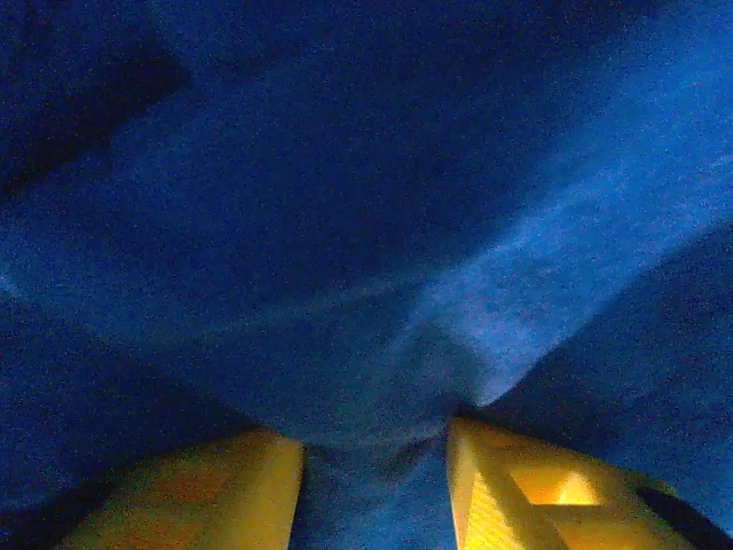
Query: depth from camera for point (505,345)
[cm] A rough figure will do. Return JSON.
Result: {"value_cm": 8}
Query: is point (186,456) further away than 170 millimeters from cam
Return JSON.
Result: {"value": false}
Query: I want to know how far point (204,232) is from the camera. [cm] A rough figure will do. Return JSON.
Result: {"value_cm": 6}
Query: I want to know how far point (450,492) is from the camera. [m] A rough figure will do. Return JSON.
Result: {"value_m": 0.09}
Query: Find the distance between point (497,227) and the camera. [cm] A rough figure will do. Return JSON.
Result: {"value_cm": 7}
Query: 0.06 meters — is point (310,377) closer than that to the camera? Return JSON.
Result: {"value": false}
